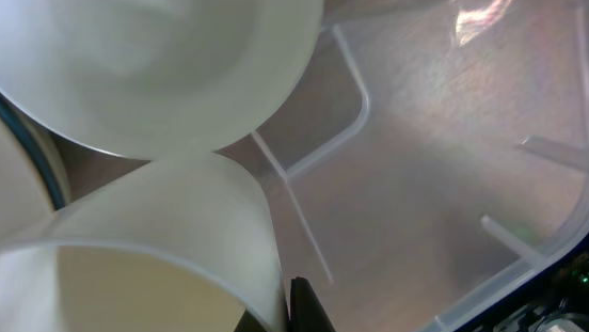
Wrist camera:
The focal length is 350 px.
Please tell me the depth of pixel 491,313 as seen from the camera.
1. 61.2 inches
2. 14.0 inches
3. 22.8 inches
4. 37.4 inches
2
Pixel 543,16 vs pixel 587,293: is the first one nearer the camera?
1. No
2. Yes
2
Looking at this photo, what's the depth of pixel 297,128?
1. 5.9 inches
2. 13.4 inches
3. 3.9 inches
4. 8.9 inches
4
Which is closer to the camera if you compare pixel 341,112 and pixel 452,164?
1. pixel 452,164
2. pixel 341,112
2
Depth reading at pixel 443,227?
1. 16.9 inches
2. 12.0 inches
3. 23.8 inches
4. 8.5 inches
2
